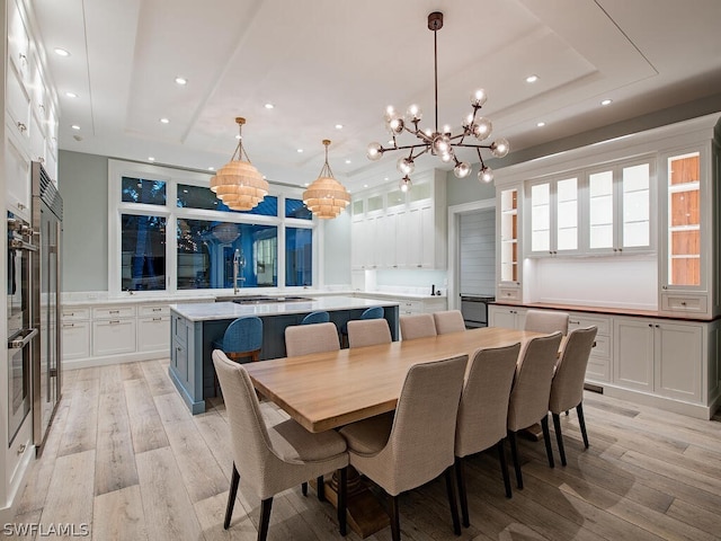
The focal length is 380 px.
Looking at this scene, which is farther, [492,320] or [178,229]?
[178,229]

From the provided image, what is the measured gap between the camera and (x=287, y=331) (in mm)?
2740

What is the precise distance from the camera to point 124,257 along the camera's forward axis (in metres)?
5.95

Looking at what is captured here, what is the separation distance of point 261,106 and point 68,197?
11.5 feet

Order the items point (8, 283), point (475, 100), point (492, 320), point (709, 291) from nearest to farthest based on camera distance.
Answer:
point (8, 283) < point (475, 100) < point (709, 291) < point (492, 320)

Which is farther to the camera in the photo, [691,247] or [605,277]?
[605,277]

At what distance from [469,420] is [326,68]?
3.02m

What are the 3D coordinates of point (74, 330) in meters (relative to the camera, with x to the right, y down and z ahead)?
(-3.79, 0.80, 5.00)

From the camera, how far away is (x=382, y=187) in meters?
7.24

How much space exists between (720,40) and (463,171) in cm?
204

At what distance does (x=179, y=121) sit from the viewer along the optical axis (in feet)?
14.8

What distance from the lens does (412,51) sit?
303 centimetres

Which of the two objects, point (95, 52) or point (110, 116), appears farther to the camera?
point (110, 116)

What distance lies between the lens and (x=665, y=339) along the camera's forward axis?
11.7ft

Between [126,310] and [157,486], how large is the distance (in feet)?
12.3

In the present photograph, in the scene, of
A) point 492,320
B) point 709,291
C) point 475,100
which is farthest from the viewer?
point 492,320

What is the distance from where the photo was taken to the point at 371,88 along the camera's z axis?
368 centimetres

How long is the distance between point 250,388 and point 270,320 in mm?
2710

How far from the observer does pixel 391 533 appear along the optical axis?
1.89m

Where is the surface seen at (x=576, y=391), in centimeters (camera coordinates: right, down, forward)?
(155, 87, 271)

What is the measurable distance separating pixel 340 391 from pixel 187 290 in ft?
17.9

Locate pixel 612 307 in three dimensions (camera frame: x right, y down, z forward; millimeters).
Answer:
(2896, 421, 4336)

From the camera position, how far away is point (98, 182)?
5684 millimetres
